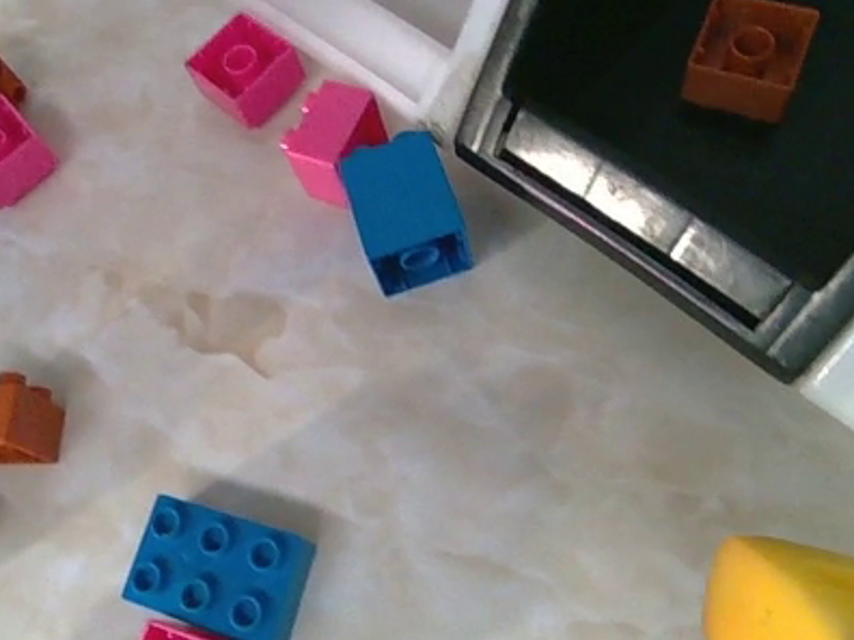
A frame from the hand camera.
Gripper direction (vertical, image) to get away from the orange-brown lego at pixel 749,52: down.
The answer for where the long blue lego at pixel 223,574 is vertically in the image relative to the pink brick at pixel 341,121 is down.
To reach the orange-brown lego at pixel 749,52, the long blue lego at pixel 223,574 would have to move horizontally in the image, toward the right.
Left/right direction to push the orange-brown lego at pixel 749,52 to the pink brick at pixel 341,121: left.
